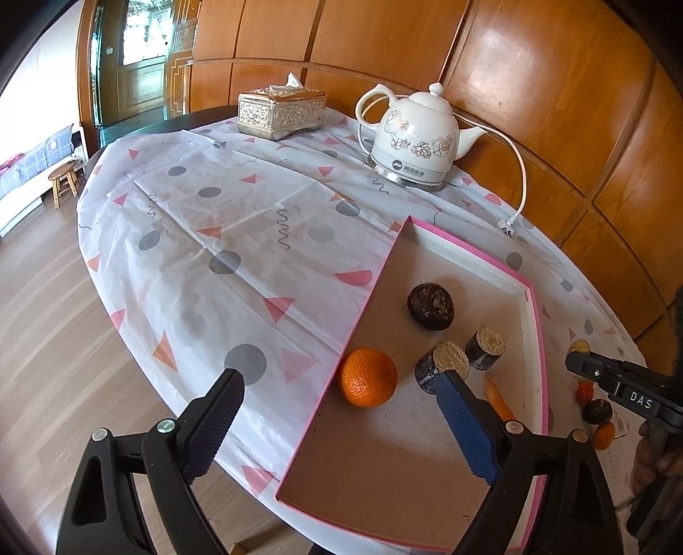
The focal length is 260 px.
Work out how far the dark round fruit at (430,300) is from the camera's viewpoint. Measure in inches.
8.3 in.
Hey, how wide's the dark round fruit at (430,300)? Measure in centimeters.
4.5 cm.
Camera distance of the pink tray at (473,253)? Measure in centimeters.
28.0 cm.
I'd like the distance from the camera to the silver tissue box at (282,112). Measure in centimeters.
39.9 cm.
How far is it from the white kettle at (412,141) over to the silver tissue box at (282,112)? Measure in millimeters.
251 mm.
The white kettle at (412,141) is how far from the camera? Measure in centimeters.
35.0 cm.
